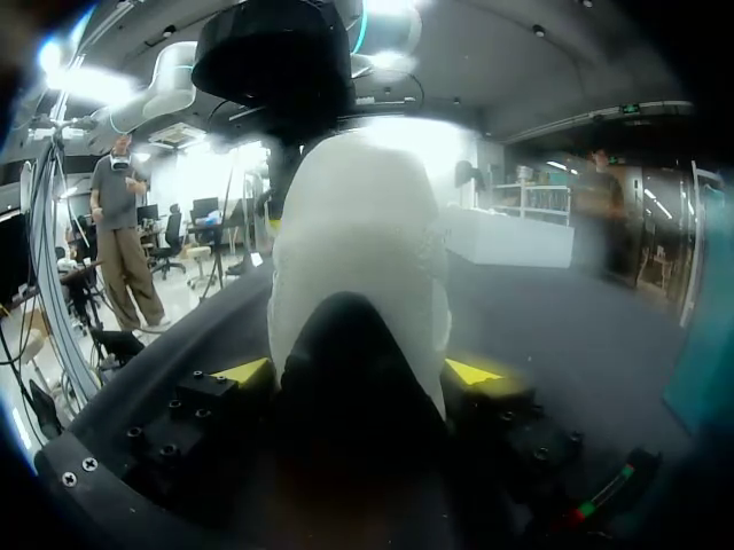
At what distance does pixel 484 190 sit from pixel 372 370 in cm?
545.6

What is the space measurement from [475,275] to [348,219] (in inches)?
12.73

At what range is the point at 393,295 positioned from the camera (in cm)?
7.6

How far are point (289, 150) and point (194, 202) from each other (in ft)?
16.481

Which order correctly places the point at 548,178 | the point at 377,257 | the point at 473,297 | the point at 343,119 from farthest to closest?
the point at 548,178
the point at 473,297
the point at 343,119
the point at 377,257

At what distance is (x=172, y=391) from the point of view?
0.102 m

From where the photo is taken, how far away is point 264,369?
0.316 feet

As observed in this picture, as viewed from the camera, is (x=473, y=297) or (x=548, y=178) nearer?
(x=473, y=297)

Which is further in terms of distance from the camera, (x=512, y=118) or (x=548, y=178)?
(x=512, y=118)

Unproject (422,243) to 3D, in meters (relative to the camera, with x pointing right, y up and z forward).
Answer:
(0.020, 0.011, 0.076)

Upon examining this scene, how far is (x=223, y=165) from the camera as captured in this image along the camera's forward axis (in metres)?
3.777

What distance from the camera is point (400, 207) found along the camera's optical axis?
0.076m

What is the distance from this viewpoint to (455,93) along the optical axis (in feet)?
10.843

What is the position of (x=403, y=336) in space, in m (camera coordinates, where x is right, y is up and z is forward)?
(0.014, -0.019, 0.077)

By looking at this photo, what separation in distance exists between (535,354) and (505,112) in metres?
5.169

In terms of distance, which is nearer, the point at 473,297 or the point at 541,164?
the point at 473,297

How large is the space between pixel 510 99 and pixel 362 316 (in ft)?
15.924

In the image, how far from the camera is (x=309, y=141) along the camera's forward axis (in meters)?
0.138

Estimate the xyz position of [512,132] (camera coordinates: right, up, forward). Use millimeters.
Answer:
(3159, 3031, 3605)

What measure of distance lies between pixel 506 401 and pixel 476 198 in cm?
532.7

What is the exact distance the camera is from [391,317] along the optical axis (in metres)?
0.076

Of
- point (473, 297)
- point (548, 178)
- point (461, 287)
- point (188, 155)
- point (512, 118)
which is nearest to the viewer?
point (473, 297)

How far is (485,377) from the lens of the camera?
0.080 m
